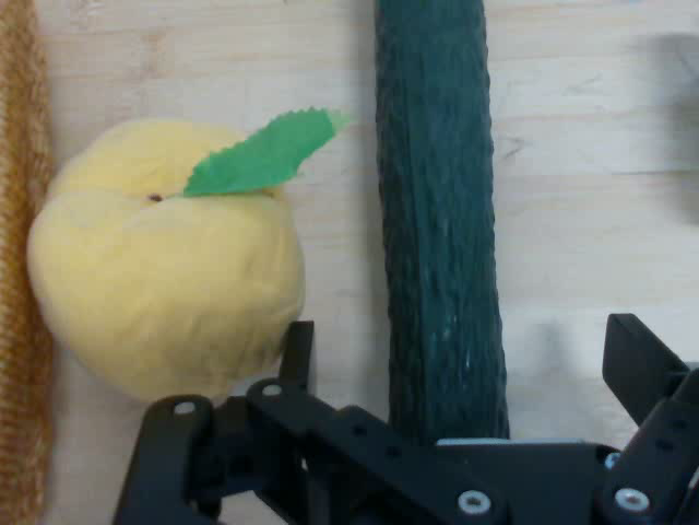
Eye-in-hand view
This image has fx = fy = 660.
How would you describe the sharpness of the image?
Slightly soft and blurry

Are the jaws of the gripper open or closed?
Open

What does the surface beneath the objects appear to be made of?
The surface appears to be made of light-coloured wood.

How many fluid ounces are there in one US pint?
16 fluid ounces

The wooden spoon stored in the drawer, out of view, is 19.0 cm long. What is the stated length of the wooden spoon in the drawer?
The wooden spoon is stated to be 19.0 cm long.

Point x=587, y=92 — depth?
That's 24.6 cm.

